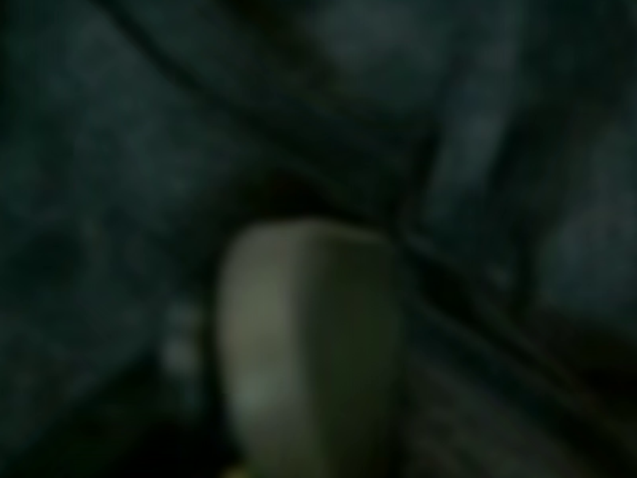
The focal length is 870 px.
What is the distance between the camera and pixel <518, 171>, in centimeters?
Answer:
The camera is 9.3cm from pixel <518, 171>.
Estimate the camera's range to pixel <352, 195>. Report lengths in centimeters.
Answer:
It's 10.4cm away.
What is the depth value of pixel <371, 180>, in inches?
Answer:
4.0in or so.
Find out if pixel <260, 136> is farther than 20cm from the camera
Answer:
No.
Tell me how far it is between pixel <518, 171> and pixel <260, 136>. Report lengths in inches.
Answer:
Around 1.2in, point to point.
